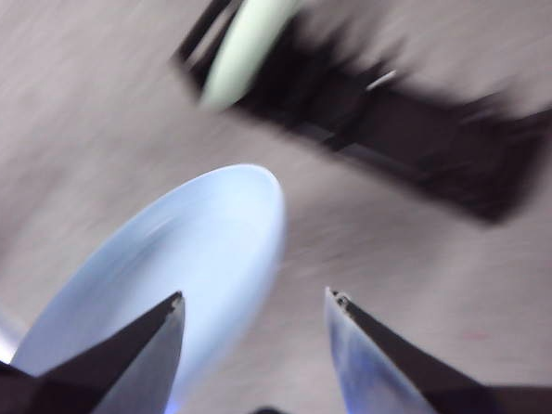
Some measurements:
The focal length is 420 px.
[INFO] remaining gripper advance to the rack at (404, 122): 37.6 cm.
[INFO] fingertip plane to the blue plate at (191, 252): 22.0 cm.
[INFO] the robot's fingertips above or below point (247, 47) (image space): Below.
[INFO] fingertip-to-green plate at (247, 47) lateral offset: 1.3 cm left.
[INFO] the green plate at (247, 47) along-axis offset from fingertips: 29.3 cm.
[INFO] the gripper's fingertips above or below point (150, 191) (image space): Below.
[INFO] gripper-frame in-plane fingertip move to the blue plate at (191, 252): 6.2 cm left, 8.7 cm down.
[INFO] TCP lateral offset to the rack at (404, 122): 16.4 cm right.
